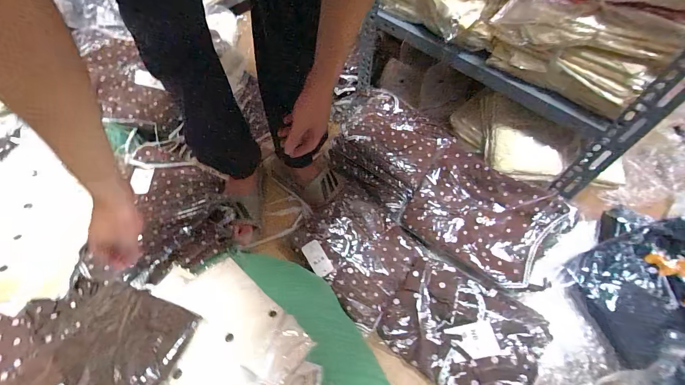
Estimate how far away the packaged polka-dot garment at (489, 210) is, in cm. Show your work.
Edge pixels: (404, 212), (544, 284)
True span ~ 34.2 cm
Apparent span = sqrt((544 - 404)**2 + (284 - 212)**2) = 157 px
Focal length ~ 320 px
Distance = focal length * true span / apparent span = 320 * 34.2 / 157 = 69.7 cm
